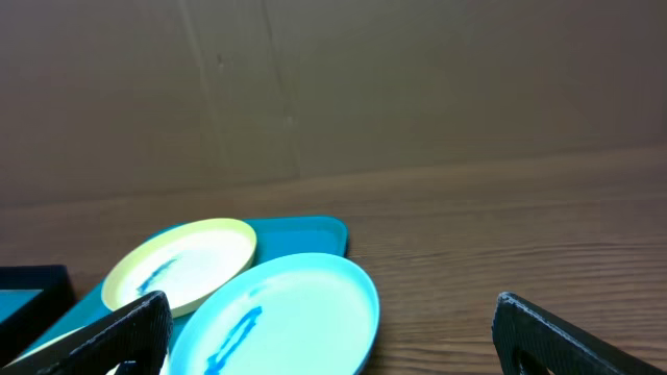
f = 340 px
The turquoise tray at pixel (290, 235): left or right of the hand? Easy: left.
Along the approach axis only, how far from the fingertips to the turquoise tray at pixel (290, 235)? 32.0 centimetres more.
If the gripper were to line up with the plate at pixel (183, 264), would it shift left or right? From what I can see, left.
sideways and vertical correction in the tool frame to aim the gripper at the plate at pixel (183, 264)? To line the gripper up with the plate at pixel (183, 264) in its own frame, it should move 19.3 centimetres left and 20.3 centimetres down.
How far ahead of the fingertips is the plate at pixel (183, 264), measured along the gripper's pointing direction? About 28.4 centimetres along the axis.
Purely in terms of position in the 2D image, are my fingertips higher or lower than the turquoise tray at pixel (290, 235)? In the 2D image, the fingertips appear lower than the turquoise tray at pixel (290, 235).
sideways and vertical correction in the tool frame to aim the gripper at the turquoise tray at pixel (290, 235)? It's 5.7 centimetres left and 18.2 centimetres down in the gripper's frame.
